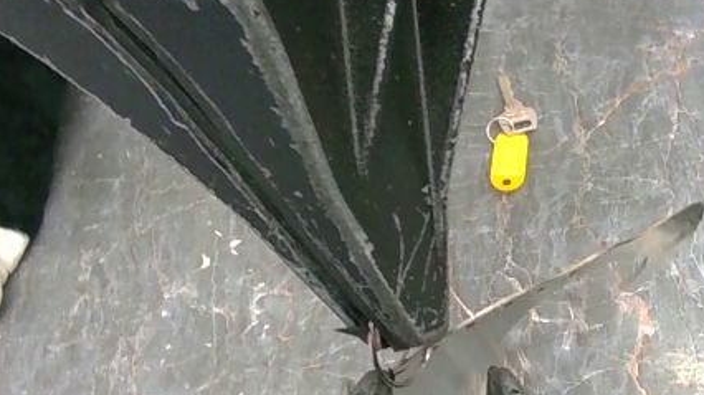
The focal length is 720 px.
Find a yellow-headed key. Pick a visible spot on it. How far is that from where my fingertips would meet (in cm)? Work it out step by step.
Where the fingertips would meet: pixel (436, 386), depth ≈ 14.9 cm
Yellow-headed key: pixel (509, 144), depth ≈ 46.8 cm
Ahead = object depth - fingertip depth = 46.8 - 14.9 = 31.9 cm
Right of the fingertips ≈ 4.4 cm
Down from the fingertips ≈ -11.8 cm
Straight-line distance = √(ahead² + right² + down²) = √(31.9² + 4.4² + (-11.8)²) = 34.3 cm
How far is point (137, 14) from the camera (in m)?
0.08
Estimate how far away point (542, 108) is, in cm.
47.7
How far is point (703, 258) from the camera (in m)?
0.41
